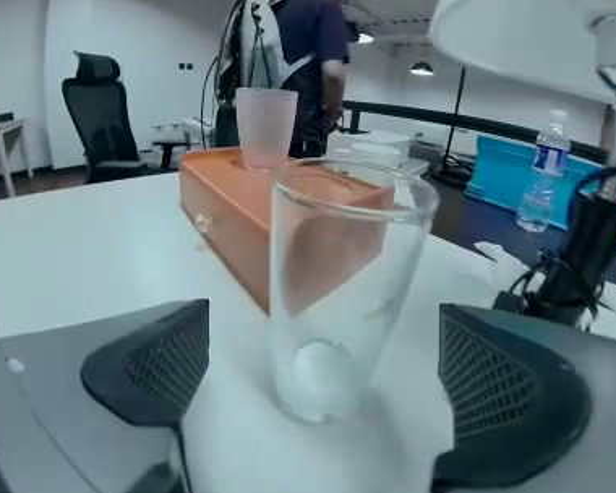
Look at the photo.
Q: For this image, is the camera closer to the spot at pixel x=522, y=240 or not, when compared with the spot at pixel x=140, y=166?
A) Yes B) No
A: A
Q: From the camera, how far is the spot at pixel x=435, y=60?
A) 374.5 cm B) 723.6 cm
A: A
Q: Guess how far the spot at pixel x=284, y=227 is from the lens.
A) 4.1 cm B) 8.3 cm C) 16.9 cm
A: B
Q: Where along the depth axis is the spot at pixel x=177, y=46, counting from the camera?
A) 91.4 cm B) 242.4 cm C) 148.9 cm
A: B
Q: the depth at the spot at pixel x=467, y=104?
A) 372.1 cm B) 84.1 cm C) 176.9 cm
A: A
